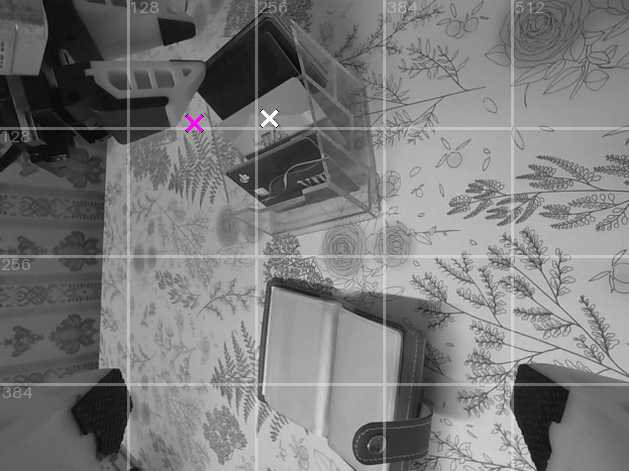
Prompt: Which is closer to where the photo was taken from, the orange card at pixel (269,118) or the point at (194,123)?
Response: the orange card at pixel (269,118)

